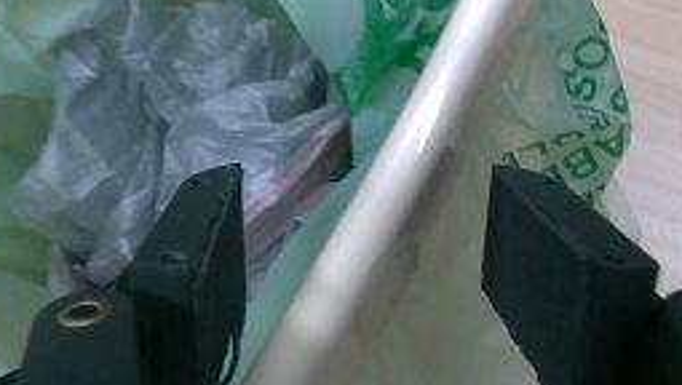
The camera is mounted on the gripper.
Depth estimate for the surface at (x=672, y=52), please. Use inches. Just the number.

9.7

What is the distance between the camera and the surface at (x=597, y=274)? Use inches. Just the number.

2.7

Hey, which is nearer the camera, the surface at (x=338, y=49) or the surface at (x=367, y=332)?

surface at (x=367, y=332)

